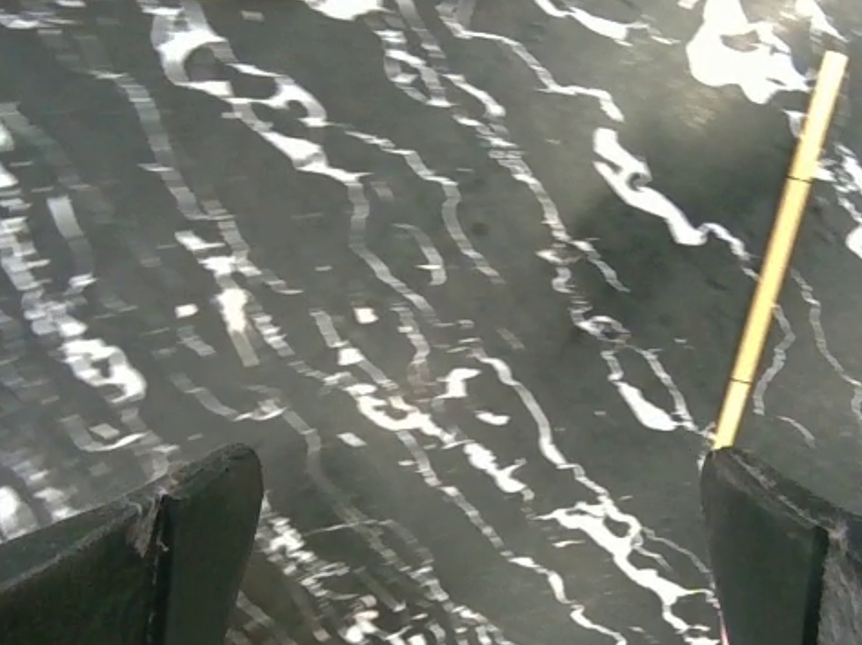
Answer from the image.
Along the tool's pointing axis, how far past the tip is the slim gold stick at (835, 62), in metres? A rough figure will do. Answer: Roughly 0.15 metres
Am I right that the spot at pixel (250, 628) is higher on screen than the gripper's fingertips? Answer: No
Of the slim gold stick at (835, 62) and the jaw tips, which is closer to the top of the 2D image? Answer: The slim gold stick at (835, 62)
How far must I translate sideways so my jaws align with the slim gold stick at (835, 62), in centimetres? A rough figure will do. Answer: 11 centimetres right
